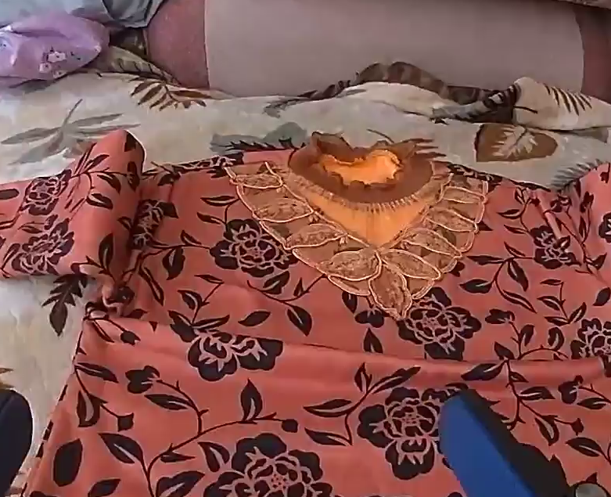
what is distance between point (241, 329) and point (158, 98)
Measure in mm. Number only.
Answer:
405
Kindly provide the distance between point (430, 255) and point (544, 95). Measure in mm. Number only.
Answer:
394
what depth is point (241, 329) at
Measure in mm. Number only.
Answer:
354
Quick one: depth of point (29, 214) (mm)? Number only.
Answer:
399
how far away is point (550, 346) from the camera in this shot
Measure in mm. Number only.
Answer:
361
